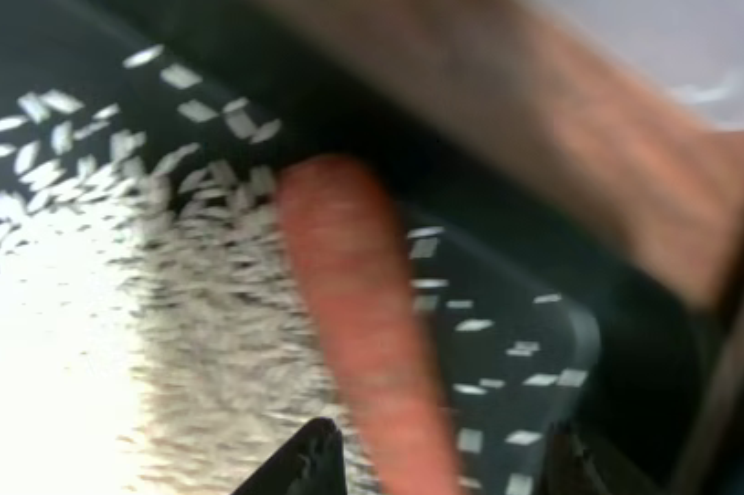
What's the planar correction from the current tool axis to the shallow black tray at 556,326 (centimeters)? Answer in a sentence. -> The alignment correction needed for the shallow black tray at 556,326 in the gripper's own frame is 3.6 centimeters to the right and 3.3 centimeters down.
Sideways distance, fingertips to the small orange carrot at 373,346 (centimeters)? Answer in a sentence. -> Taken left-right from the claw, the small orange carrot at 373,346 is located 1.4 centimeters to the left.
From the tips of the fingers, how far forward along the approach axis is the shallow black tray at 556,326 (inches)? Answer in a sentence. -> Ignoring sideways offset, the shallow black tray at 556,326 is ahead of the fingertips along the gripper's axis by 3.2 inches.
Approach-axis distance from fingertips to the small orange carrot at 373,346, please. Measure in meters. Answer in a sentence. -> In the gripper's forward direction, the gap from the tips to the small orange carrot at 373,346 measures 0.038 meters.
